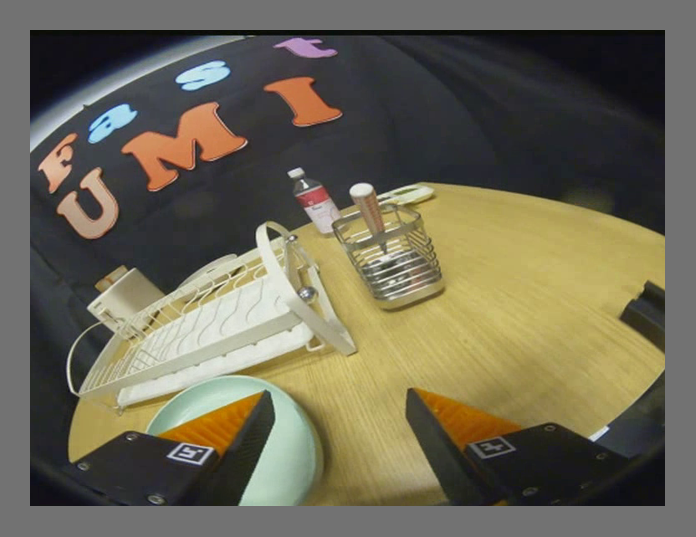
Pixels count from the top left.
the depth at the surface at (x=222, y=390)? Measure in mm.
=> 223 millimeters.
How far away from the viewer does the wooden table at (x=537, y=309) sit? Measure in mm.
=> 178 millimeters.
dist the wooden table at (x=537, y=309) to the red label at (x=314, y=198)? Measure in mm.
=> 434 millimeters.
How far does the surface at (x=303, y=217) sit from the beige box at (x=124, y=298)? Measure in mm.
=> 554 millimeters.
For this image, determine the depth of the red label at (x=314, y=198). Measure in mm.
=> 509 millimeters.
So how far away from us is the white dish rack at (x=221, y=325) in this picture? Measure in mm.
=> 365 millimeters.
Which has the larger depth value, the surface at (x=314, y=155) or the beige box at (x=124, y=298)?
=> The surface at (x=314, y=155).
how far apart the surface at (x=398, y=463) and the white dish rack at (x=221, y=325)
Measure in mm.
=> 330 millimeters.
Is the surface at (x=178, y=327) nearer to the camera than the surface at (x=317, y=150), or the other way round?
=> The surface at (x=178, y=327).
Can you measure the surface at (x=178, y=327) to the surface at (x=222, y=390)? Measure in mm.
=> 300 millimeters.
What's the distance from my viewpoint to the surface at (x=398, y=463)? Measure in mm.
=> 124 millimeters.
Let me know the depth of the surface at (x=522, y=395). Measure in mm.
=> 129 millimeters.
